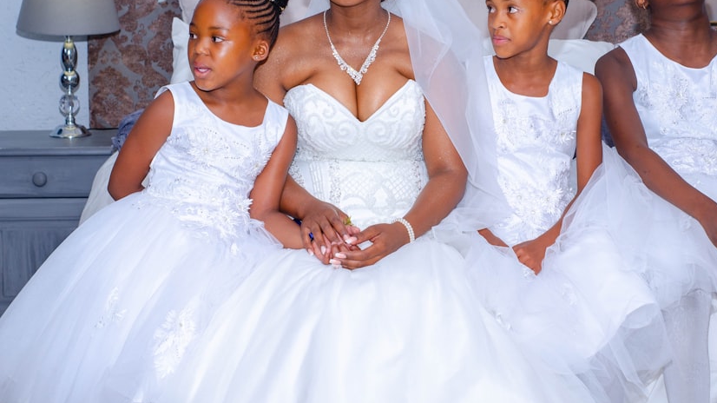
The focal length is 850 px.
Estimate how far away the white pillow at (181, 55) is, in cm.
327.3
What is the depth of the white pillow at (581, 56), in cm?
318.6
